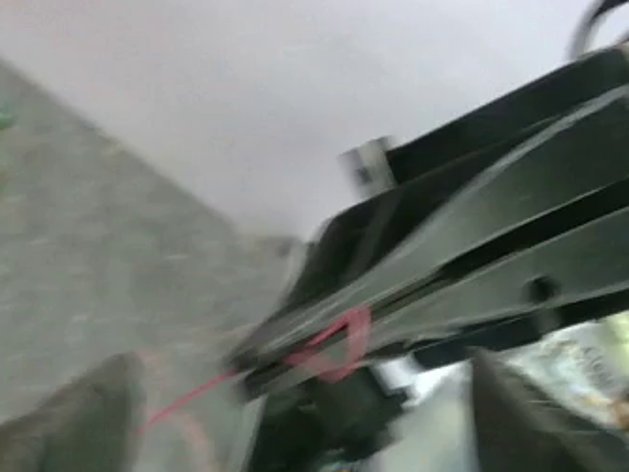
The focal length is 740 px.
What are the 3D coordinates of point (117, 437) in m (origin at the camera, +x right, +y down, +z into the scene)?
(-0.035, 0.036, 0.130)

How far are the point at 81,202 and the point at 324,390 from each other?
0.304 metres

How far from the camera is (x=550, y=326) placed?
22.7cm

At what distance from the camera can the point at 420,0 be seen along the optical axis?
0.726 meters

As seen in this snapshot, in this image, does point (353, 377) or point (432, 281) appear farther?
point (353, 377)

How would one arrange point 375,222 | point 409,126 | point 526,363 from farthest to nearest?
1. point 526,363
2. point 409,126
3. point 375,222

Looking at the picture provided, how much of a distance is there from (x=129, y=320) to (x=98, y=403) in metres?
0.544

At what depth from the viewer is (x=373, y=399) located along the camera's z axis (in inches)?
22.14

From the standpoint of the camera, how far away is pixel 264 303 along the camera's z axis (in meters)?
0.783

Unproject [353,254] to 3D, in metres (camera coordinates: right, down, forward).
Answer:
(0.011, 0.006, 0.222)

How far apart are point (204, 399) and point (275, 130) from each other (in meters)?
0.318

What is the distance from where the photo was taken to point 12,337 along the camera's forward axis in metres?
0.563

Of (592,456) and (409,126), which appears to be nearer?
(592,456)

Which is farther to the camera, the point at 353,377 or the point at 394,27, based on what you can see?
the point at 394,27

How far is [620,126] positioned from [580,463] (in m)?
0.121

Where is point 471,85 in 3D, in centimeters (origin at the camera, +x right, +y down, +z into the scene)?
(16.1, -15.4, 76.7)

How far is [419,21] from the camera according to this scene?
0.738 metres

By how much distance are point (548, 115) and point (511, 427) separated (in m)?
0.117

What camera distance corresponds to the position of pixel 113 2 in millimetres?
763

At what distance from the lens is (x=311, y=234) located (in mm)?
891

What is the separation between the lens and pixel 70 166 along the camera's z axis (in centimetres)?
73.0

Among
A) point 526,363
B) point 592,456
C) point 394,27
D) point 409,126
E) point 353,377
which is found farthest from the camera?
point 526,363

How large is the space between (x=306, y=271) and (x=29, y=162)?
54.9cm
